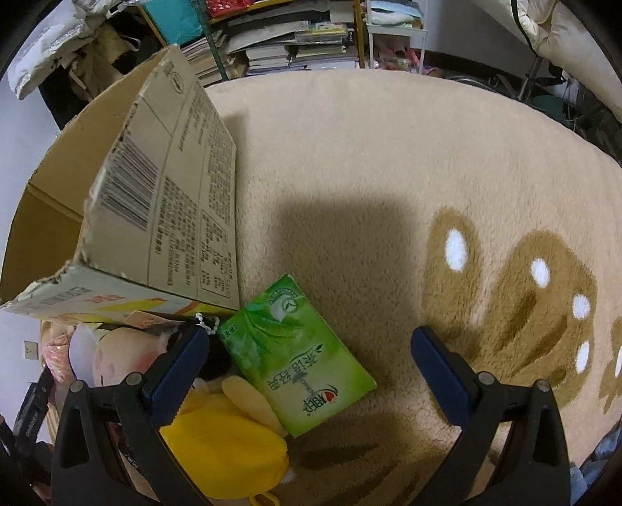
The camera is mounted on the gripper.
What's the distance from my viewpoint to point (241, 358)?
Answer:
Roughly 4.8 in.
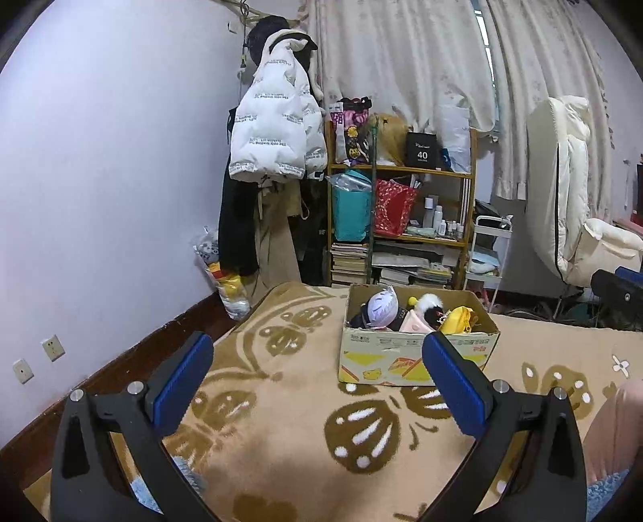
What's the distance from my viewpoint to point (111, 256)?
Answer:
Roughly 29.5 in.
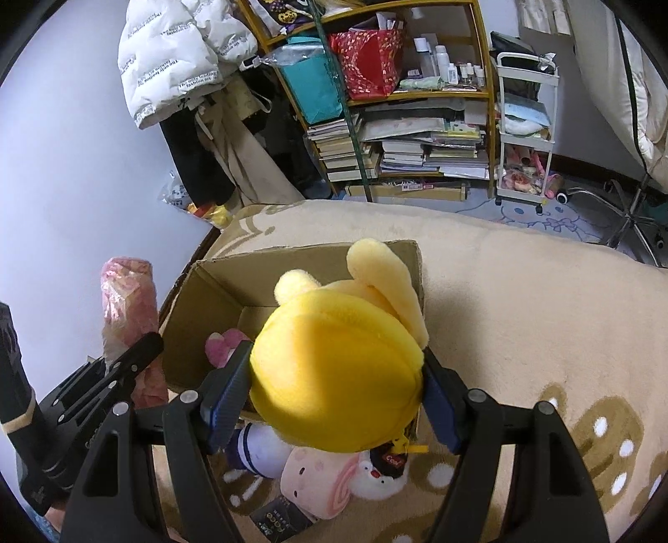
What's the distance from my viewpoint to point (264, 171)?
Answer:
Roughly 37.8 in.
